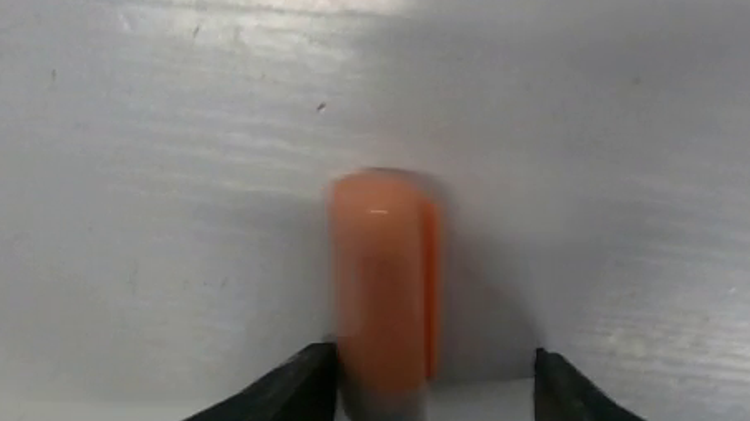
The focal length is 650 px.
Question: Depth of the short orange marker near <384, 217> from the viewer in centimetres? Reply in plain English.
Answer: The short orange marker near <384, 217> has a depth from the camera of 13.1 centimeters.

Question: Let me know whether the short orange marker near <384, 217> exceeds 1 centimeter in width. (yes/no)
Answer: Yes.

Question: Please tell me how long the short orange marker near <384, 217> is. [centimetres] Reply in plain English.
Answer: The true length of the short orange marker near <384, 217>, not its pixel size, is 5.0 centimeters.

